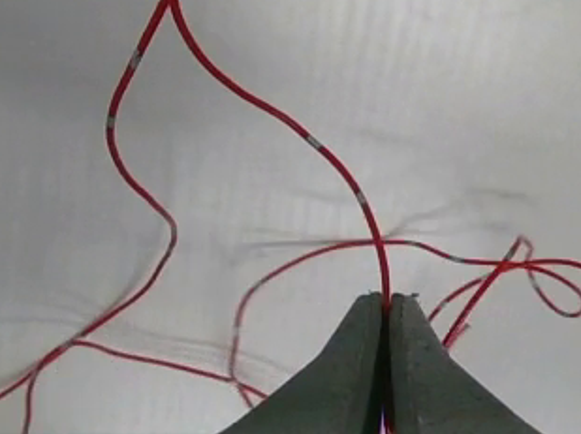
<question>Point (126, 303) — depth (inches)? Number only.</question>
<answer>8.7</answer>
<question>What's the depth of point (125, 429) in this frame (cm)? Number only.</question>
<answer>23.8</answer>
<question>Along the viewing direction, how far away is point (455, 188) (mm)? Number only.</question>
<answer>219</answer>
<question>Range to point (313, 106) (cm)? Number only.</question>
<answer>20.3</answer>
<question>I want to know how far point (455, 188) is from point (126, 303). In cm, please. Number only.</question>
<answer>10.2</answer>
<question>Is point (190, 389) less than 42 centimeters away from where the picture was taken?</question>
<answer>Yep.</answer>
